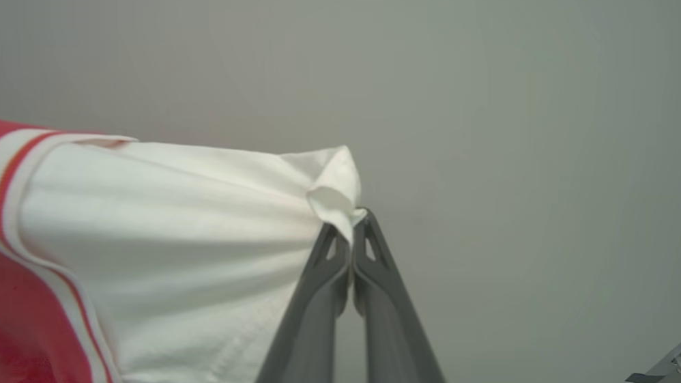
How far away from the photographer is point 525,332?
39.0 centimetres

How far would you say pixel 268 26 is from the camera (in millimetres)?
219

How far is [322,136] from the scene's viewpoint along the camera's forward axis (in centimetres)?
26.0

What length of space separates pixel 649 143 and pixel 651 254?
110 mm

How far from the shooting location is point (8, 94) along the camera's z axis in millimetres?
260

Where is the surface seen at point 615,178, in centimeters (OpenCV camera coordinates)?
(22.2, -1.0, 26.4)

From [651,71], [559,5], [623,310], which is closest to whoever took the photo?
[559,5]

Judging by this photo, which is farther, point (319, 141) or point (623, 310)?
point (623, 310)

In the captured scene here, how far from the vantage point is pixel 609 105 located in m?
0.244

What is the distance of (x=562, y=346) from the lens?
1.341 ft

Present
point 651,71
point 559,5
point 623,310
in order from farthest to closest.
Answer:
point 623,310
point 651,71
point 559,5

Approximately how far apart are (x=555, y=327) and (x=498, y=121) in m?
0.284

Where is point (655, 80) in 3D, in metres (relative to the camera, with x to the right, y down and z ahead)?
(0.244, -0.086, 0.249)

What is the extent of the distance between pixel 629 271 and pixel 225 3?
42.5 centimetres

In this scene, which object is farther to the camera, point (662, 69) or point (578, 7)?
point (662, 69)

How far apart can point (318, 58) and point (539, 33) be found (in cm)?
15.3

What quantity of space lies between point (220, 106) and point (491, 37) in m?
0.199

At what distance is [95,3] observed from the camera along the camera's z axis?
219 mm

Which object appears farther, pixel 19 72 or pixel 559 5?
pixel 19 72

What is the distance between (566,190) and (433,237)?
11.5 cm

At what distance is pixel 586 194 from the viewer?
0.896ft

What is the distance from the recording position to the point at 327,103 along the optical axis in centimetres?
24.4

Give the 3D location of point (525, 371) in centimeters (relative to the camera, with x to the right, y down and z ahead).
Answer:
(24.5, 23.9, 44.1)
